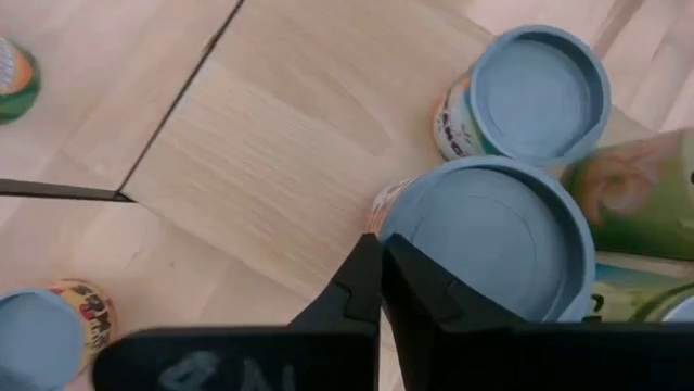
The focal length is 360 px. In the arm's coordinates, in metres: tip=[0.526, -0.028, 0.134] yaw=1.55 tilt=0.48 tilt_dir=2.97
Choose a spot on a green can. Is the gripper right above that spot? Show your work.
Green can: pixel (20, 75)
Spot straight below the gripper: (351, 247)
Gap right in the picture ≈ -0.210 m
Gap up in the picture ≈ 0.109 m
Picture right, in the arm's axes = (cos(yaw), sin(yaw)) = (cos(1.55), sin(1.55)) = (0.021, 1.000)
Picture up, in the arm's axes = (-sin(yaw), cos(yaw)) = (-1.000, 0.021)
Move = gap right × picture right + gap up × picture up = -0.210 × (0.021, 1.000) + 0.109 × (-1.000, 0.021) = (-0.113, -0.208) m
New position = tip + move = (0.526, -0.028) + (-0.113, -0.208) = (0.413, -0.236) m
Distance to move = √((-0.113)² + (-0.208)²) = 0.237 m
Lined up (within 0.02 m)? 0.237 ≥ 0.02, so no
